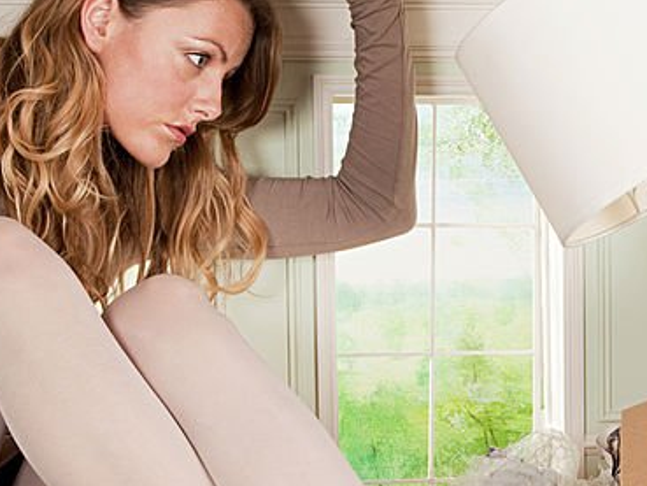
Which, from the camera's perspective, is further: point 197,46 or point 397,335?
point 397,335

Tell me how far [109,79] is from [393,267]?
2.43 meters

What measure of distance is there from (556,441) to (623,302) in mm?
475

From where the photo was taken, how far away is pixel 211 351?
1.96 m

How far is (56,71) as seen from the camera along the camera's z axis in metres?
2.38

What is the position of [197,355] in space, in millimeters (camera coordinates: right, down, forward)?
(-166, 149, 1952)

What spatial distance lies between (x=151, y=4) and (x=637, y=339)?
1.17 meters

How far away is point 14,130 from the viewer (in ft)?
7.73

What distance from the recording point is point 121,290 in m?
2.75

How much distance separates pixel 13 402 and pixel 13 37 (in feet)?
2.71

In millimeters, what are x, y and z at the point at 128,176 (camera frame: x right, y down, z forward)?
(-332, -114, 2561)

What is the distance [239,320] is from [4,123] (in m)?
0.68

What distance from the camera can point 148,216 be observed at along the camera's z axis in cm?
257

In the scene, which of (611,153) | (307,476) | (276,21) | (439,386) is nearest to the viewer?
(307,476)

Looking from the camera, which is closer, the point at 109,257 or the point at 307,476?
the point at 307,476

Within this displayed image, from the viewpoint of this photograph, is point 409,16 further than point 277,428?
Yes

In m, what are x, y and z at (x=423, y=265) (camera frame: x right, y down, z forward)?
(0.33, 0.08, 4.84)

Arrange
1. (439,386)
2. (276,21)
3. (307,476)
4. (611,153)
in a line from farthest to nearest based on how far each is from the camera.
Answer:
(439,386)
(276,21)
(611,153)
(307,476)

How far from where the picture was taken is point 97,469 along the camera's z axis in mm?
1829

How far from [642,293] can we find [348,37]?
0.77 metres

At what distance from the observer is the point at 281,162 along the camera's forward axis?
2836 mm

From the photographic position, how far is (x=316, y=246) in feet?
8.96

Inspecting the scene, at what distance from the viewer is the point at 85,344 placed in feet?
6.08
